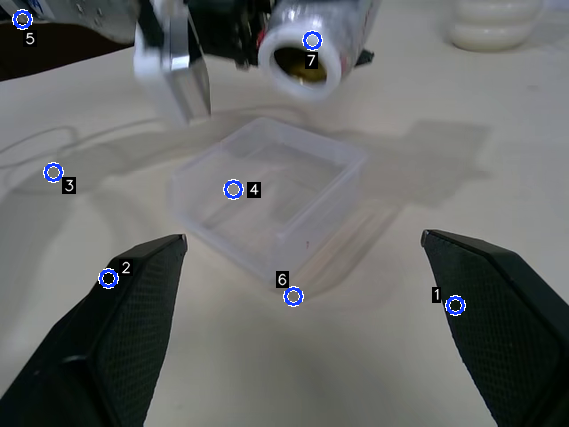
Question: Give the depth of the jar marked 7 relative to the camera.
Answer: 6.1 in, roughly.

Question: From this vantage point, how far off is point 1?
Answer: 3.4 in or so.

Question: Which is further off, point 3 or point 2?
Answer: Point 3 is deeper.

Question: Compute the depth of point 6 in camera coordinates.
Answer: 8.5 in from the camera.

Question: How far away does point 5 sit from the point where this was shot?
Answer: 9.6 in or so.

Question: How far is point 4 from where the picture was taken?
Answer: Depth: 11.7 in.

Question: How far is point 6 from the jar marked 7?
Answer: ~5.6 in

